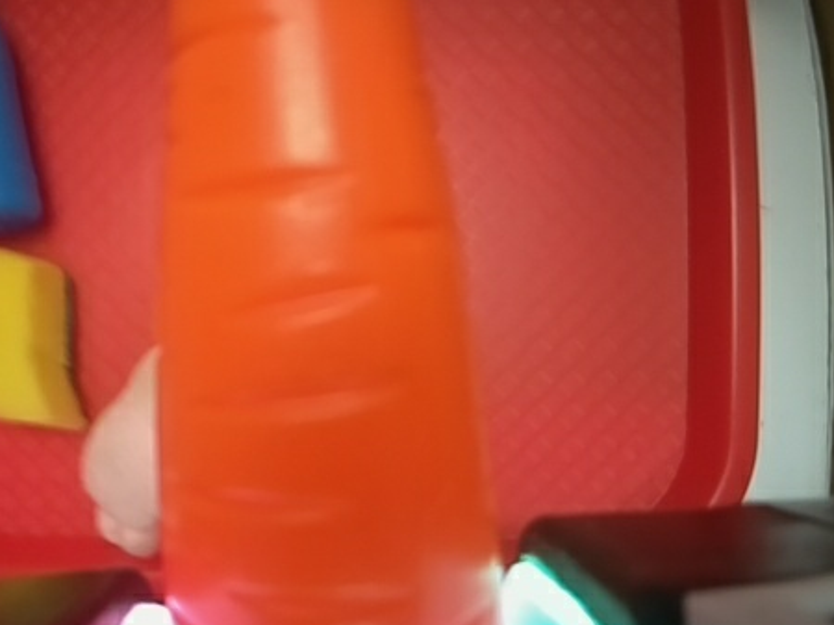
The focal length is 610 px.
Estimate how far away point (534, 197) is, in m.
0.221
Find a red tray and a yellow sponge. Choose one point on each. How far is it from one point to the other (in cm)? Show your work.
Red tray: pixel (590, 60), depth ~ 21.8 cm
Yellow sponge: pixel (6, 353), depth ~ 20.4 cm
Gap in the image plane ~ 23.3 cm
Depth gap = 21.8 - 20.4 = 1.4 cm
Total distance = sqrt(gap in the image plane**2 + depth gap**2) = sqrt(23.3**2 + 1.4**2) = 23.3 cm
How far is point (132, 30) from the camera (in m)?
0.223
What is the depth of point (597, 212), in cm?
22.1
